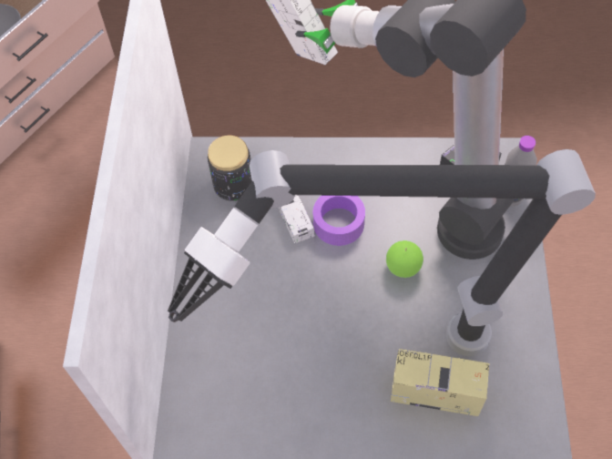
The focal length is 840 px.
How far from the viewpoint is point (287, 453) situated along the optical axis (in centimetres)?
152.8

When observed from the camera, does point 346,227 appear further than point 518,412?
Yes

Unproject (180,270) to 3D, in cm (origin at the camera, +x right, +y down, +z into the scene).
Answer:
(-25.8, 8.5, 172.7)

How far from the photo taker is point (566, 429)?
1.537 meters

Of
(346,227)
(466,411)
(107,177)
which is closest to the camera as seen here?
(107,177)

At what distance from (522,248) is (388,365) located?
0.424 metres

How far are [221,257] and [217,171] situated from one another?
0.454 m

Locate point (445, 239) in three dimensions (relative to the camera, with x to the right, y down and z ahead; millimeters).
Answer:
(285, 21, 1710)

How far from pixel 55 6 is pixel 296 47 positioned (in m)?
1.236

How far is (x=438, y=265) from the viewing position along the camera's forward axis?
171.7 cm

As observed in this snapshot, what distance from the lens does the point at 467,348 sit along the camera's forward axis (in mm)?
1586

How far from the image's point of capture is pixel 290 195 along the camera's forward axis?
1.324 meters

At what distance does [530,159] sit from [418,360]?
468mm

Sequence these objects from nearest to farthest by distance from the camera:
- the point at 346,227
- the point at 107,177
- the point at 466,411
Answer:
the point at 107,177
the point at 466,411
the point at 346,227

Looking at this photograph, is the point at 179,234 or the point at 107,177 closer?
the point at 107,177

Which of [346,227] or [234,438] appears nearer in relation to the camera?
[234,438]

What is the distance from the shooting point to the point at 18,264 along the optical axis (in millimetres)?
2831

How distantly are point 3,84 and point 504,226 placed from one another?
1.637 metres

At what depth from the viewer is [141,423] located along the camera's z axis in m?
1.439

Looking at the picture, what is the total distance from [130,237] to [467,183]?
0.541 m

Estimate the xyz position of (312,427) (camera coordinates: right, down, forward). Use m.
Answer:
(0.013, 0.366, 1.551)

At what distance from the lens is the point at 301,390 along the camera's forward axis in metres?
1.589

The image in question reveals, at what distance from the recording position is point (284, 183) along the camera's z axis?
130.2 centimetres
